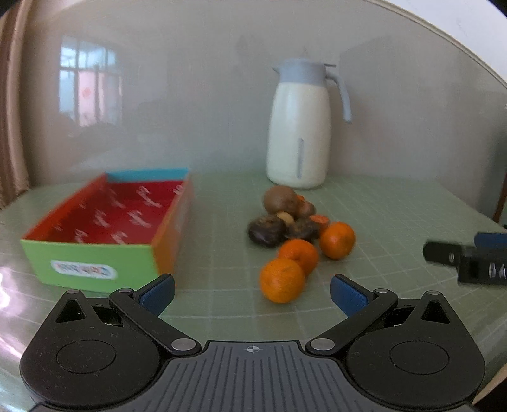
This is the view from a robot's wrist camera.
the white thermos jug at (300, 126) or the kiwi at (279, 198) nearer camera = kiwi
the kiwi at (279, 198) real width (centimetres) = 5
the white thermos jug at (300, 126) to the colourful box at (115, 235) dist (centimetres) = 36
camera range to the colourful box at (115, 235) (centimetres) = 28
